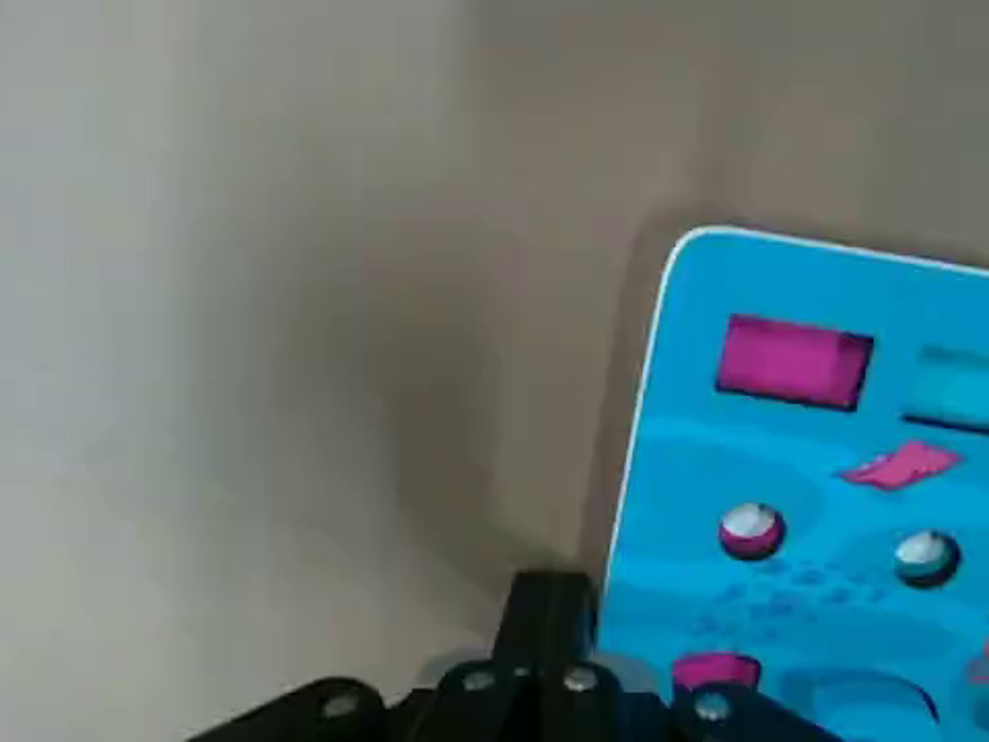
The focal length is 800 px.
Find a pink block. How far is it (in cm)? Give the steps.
Pixel: (788, 361)
Opposite edges: (723, 351), (862, 372)
Apparent size = √((862 − 723)² + (372 − 351)²) = 141 px
Real size ≈ 2.4 cm
Depth = focal length × real size / apparent size = 800 × 2.4 / 141 = 13.6 cm
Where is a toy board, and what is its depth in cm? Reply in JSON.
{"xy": [938, 501], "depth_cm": 14.1}
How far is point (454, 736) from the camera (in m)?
0.095
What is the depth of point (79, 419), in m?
0.149
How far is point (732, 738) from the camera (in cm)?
9.6
